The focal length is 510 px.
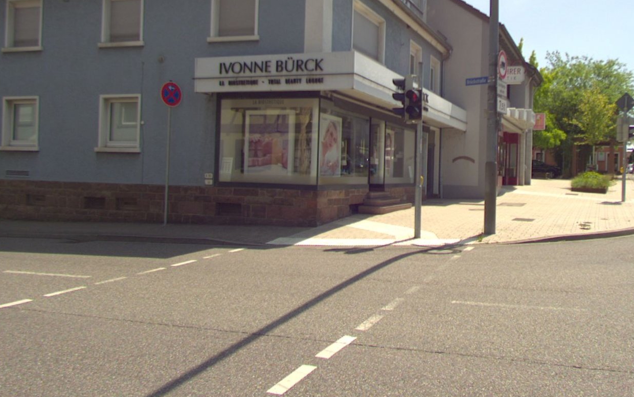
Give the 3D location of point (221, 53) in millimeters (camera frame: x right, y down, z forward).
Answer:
(-2332, -3474, 12743)

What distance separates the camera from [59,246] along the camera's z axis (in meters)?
11.0

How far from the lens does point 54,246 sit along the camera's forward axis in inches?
427

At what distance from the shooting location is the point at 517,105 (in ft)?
81.6

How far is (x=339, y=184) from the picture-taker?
12745 mm

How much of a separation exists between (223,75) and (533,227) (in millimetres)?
7930

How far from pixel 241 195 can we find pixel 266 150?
49.9 inches

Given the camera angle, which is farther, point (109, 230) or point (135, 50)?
point (135, 50)

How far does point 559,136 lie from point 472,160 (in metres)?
18.0

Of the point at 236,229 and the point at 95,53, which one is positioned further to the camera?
the point at 95,53

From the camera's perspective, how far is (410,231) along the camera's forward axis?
11042 mm

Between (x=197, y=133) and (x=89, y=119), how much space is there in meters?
3.33

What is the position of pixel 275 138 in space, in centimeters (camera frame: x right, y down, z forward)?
(-99, -146, 1284)

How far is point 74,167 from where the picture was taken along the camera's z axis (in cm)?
1456

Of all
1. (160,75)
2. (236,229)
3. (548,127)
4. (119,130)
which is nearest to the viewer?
(236,229)

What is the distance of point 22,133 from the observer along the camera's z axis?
15.5 m

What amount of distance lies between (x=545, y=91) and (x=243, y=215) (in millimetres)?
30115

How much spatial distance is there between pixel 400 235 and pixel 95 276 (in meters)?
8.49

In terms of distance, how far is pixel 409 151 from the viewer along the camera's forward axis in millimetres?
17914

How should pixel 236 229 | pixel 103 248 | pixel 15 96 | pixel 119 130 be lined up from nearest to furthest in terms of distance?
pixel 103 248
pixel 236 229
pixel 119 130
pixel 15 96

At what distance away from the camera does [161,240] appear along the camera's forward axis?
10944 millimetres

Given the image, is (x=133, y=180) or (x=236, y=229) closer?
(x=236, y=229)

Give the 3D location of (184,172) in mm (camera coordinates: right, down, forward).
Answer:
(-3276, -657, 13254)
